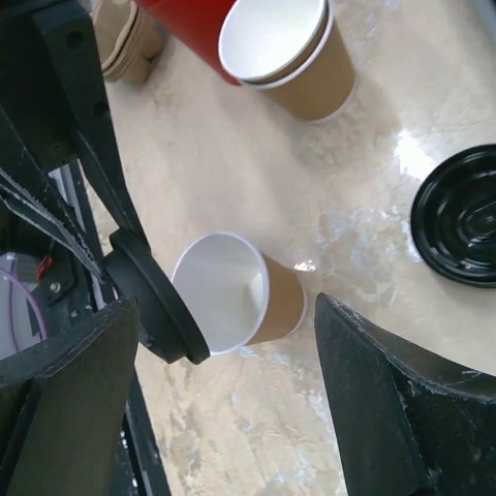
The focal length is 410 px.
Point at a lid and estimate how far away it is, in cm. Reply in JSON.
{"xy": [482, 209], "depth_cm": 26.1}
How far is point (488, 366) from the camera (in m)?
0.265
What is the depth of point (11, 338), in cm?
60.2
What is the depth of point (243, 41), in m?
0.306
